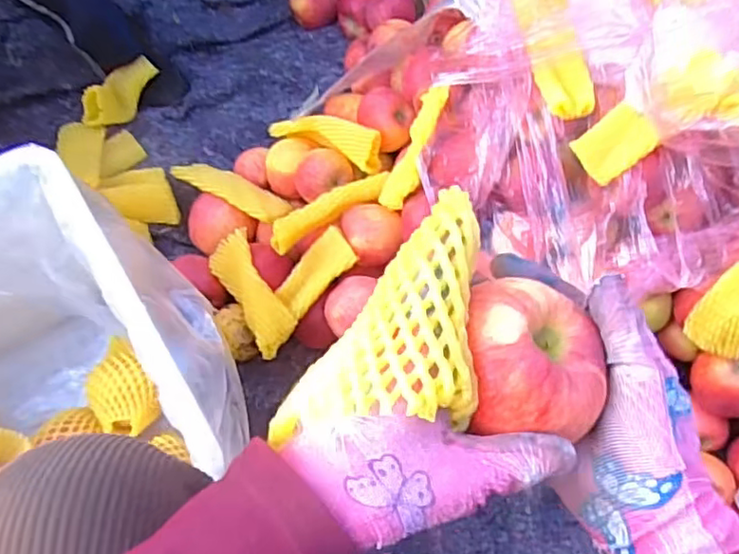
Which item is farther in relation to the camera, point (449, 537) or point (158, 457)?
point (449, 537)

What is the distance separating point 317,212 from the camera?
0.72 meters

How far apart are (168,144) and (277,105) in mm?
169

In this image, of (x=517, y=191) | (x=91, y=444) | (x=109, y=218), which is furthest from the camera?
(x=517, y=191)

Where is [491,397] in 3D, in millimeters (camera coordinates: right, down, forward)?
(51, 50, 266)

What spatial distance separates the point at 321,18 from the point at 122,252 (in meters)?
0.63

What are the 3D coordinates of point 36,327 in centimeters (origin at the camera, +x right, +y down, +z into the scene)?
(-36.3, 5.5, 69.6)

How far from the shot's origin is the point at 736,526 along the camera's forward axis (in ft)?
0.87

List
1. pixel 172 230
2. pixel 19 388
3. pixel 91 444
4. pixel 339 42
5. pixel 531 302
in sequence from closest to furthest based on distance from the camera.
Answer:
1. pixel 531 302
2. pixel 91 444
3. pixel 19 388
4. pixel 172 230
5. pixel 339 42

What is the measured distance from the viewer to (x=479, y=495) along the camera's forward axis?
250mm

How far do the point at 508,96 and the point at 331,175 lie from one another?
223 millimetres

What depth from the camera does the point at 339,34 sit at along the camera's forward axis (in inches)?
39.83

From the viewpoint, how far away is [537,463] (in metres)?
0.26

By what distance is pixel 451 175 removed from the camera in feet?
2.14

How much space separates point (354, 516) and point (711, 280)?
54.5 cm

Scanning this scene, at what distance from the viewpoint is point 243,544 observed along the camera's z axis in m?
0.23

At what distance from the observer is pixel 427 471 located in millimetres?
249

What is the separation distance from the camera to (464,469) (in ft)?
0.83

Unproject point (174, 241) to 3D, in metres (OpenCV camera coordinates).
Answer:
(-0.251, -0.046, 0.822)

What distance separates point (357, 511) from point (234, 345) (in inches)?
20.50

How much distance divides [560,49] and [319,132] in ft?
0.94

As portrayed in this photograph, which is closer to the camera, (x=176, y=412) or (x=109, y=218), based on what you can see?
(x=176, y=412)

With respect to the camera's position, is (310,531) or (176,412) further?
(176,412)
